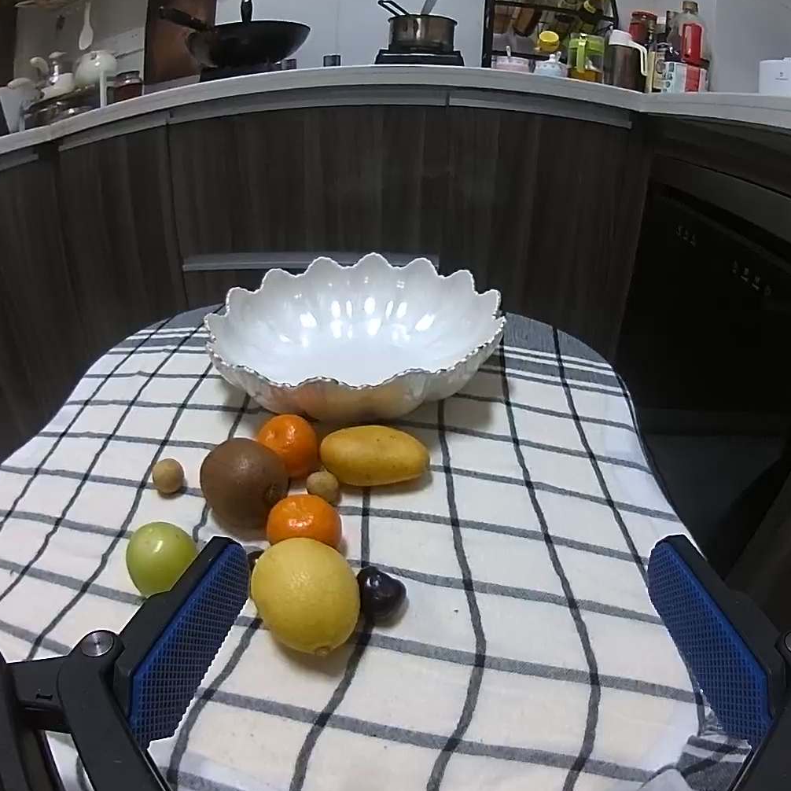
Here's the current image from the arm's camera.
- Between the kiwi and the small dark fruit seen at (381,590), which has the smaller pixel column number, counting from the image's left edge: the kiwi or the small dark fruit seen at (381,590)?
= the kiwi
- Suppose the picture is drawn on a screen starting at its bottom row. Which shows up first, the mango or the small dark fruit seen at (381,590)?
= the small dark fruit
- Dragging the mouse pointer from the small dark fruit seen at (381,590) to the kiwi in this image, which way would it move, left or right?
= left
